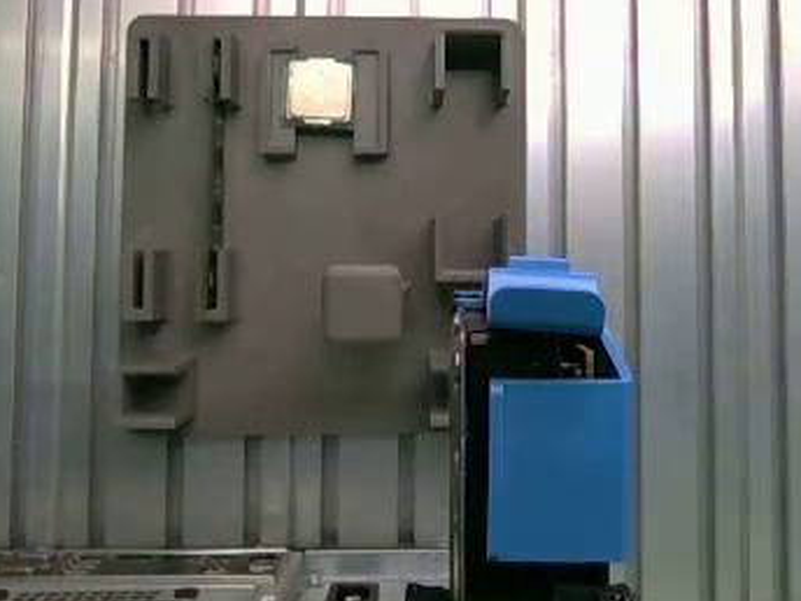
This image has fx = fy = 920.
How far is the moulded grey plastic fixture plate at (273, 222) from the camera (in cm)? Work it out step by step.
True span ≈ 21.4 cm
Opposite edges: (320, 435), (324, 20)
Span in pixels = √((324 − 320)² + (435 − 20)²) = 415 px
Depth = focal length × true span / span in pixels = 920 × 21.4 / 415 = 47.4 cm
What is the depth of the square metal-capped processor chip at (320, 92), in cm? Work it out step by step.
True span ≈ 3.3 cm
Opposite edges: (320, 59), (320, 124)
Span in pixels = 124 − 59 = 65 px
Depth = focal length × true span / span in pixels = 920 × 3.3 / 65 = 46.7 cm
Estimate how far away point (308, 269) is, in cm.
47.3
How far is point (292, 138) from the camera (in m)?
0.47
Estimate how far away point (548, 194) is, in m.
0.49
